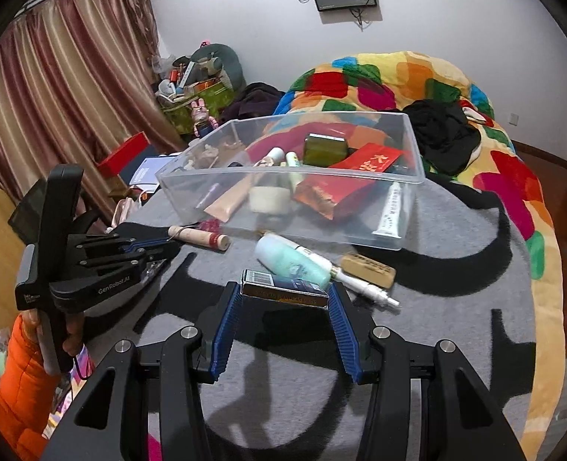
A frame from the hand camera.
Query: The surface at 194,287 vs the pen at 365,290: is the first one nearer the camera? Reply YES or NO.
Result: NO
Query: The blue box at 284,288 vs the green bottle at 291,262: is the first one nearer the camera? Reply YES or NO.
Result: YES
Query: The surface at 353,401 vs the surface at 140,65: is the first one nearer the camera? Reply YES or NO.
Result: YES
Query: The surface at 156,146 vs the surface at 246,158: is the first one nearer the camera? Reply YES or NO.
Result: NO
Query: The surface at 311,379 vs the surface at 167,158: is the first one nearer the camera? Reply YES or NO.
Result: YES
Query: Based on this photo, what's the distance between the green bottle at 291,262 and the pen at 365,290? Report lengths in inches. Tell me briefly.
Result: The distance separating the green bottle at 291,262 and the pen at 365,290 is roughly 2.3 inches.
